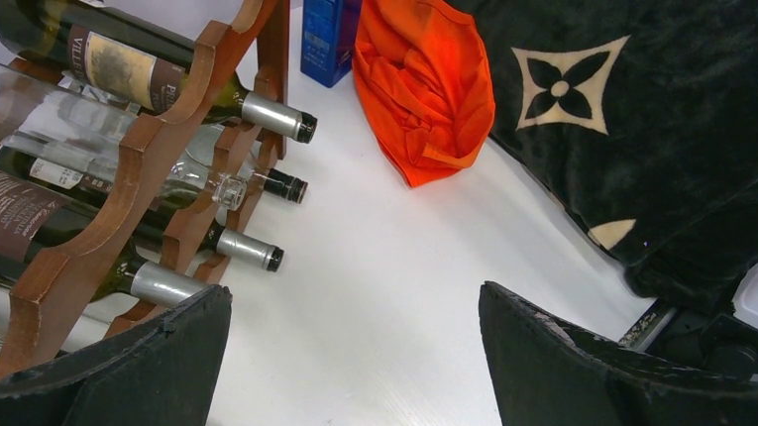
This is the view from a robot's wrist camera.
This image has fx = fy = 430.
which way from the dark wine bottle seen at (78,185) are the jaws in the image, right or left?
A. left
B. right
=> B
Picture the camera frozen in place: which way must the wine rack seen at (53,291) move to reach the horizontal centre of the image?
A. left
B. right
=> B
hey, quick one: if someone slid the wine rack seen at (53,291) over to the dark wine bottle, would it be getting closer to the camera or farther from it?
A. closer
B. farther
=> B
